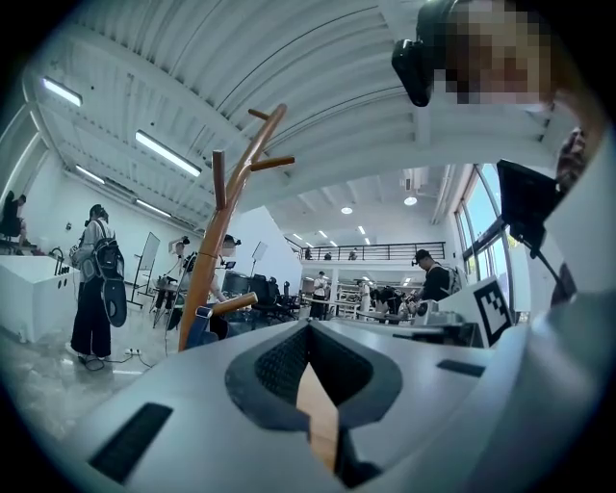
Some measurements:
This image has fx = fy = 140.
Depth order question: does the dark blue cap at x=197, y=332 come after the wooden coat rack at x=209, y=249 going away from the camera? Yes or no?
No

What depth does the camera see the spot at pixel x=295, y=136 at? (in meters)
Close to 1.54 m.

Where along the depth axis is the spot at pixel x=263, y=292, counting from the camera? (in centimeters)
Maybe 367 cm.

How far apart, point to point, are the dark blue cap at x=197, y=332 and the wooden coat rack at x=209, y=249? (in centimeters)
My estimate is 12 cm.

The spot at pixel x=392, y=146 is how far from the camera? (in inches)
Approximately 54 in.

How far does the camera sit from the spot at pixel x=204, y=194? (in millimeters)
Its depth is about 2858 mm.

